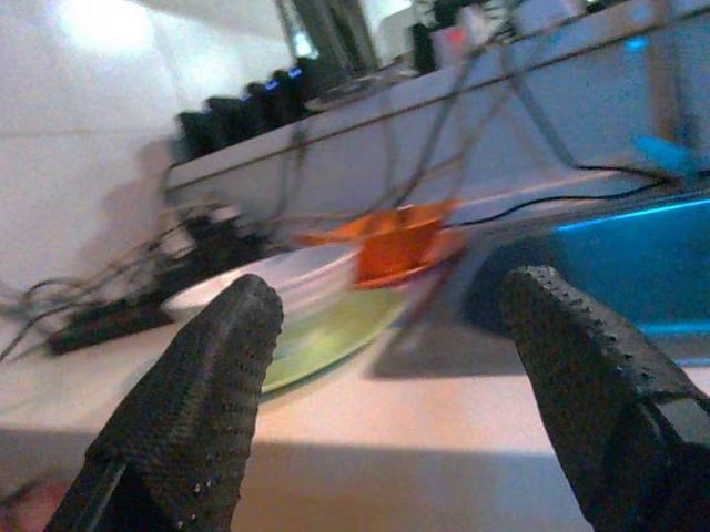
Distance from camera: which is greater, point (610, 345) or point (424, 431)?
=> point (424, 431)
What's the depth to point (610, 386)? No need to be exact.
=> 6 centimeters
which one closer to camera, point (379, 110) or point (46, 411)?
=> point (46, 411)
Quick one: depth of point (214, 433)? No need to be exact.
=> 7 centimeters
From this vantage point, how far off is point (362, 319)? No need to be exact.
=> 39 centimeters
